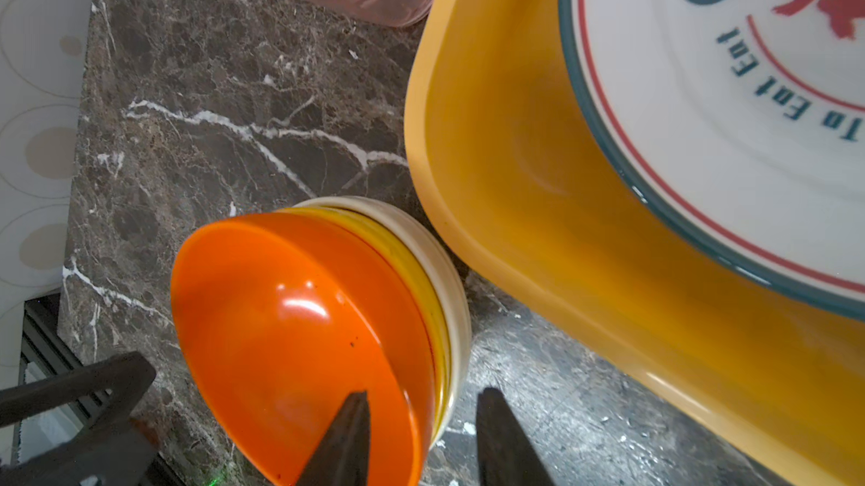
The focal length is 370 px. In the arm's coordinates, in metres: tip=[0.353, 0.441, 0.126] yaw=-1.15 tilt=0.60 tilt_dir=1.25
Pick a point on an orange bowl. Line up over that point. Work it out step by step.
Orange bowl: pixel (297, 346)
Spot straight below the gripper: (512, 289)
Gap right in the image ≈ -0.089 m
Gap up in the image ≈ -0.022 m
Image right, in the arm's axes = (cos(yaw), sin(yaw)) = (cos(-1.15), sin(-1.15)) = (0.408, -0.913)
Image up, in the arm's axes = (-sin(yaw), cos(yaw)) = (0.913, 0.408)
Move = gap right · image right + gap up · image up = -0.089 · (0.408, -0.913) + (-0.022) · (0.913, 0.408) = (-0.056, 0.072) m
Goal = tip + move = (0.353, 0.441) + (-0.056, 0.072) = (0.297, 0.513) m
Length of the move = √((-0.056)² + 0.072²) = 0.091 m
Lined up already (within 0.02 m)? 0.091 ≥ 0.02, so no
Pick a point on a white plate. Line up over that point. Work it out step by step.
White plate: pixel (750, 75)
Spot straight below the gripper: (512, 289)
Gap right in the image ≈ 0.084 m
Gap up in the image ≈ 0.086 m
Image right, in the arm's axes = (cos(yaw), sin(yaw)) = (cos(-1.15), sin(-1.15)) = (0.408, -0.913)
Image up, in the arm's axes = (-sin(yaw), cos(yaw)) = (0.913, 0.408)
Move = gap right · image right + gap up · image up = 0.084 · (0.408, -0.913) + 0.086 · (0.913, 0.408) = (0.113, -0.042) m
Goal = tip + move = (0.353, 0.441) + (0.113, -0.042) = (0.466, 0.399) m
Length of the move = √(0.113² + (-0.042)²) = 0.121 m
Lined up already (within 0.02 m)? 0.121 ≥ 0.02, so no
